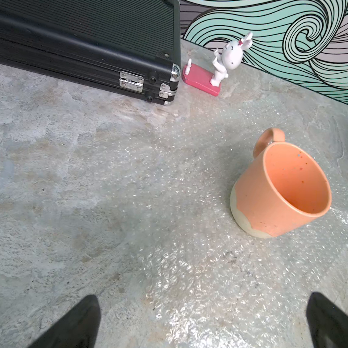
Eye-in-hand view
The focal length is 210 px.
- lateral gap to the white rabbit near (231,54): 0.045 m right
